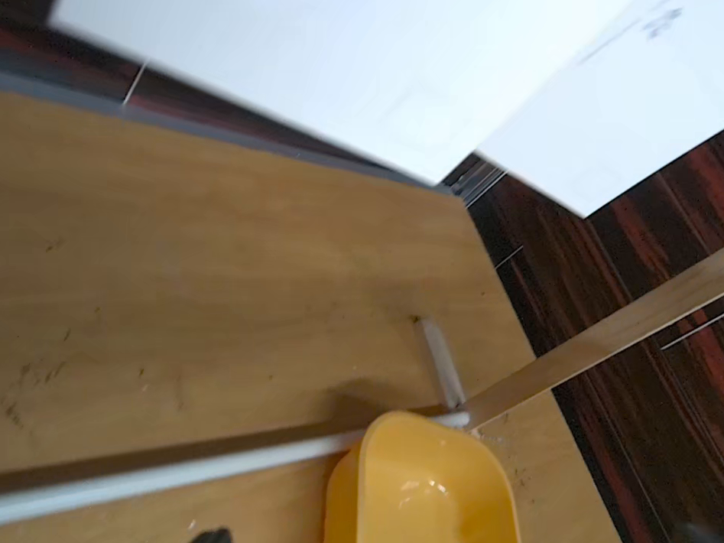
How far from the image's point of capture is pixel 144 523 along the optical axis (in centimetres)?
33.2

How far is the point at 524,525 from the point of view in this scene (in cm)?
50.9

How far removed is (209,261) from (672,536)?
2.034ft

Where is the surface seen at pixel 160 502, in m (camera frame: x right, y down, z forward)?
(-0.120, 0.133, 0.343)

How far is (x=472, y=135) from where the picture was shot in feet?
0.473

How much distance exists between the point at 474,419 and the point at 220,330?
25.2cm

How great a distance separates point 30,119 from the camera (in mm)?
429

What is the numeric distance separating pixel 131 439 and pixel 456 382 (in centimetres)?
30.8

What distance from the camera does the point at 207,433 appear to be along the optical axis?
381 millimetres

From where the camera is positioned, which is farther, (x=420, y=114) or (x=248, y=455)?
(x=248, y=455)

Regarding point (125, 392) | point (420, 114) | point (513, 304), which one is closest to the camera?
point (420, 114)

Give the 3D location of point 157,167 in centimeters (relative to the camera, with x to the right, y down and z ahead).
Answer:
(-17.0, -8.4, 47.5)

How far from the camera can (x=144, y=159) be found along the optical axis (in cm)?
47.2

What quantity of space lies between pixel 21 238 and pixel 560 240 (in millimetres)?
607

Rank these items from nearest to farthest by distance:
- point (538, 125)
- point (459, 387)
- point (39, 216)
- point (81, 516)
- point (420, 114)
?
point (420, 114) < point (538, 125) < point (81, 516) < point (39, 216) < point (459, 387)

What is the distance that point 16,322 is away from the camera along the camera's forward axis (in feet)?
1.151

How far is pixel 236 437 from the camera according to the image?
391 millimetres

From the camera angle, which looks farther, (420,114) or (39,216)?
(39,216)

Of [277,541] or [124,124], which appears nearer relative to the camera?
[277,541]

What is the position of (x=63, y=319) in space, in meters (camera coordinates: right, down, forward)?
(-0.187, 0.029, 0.366)

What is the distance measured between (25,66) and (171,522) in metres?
0.353

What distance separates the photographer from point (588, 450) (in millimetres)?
676

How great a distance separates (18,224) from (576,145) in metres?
0.364
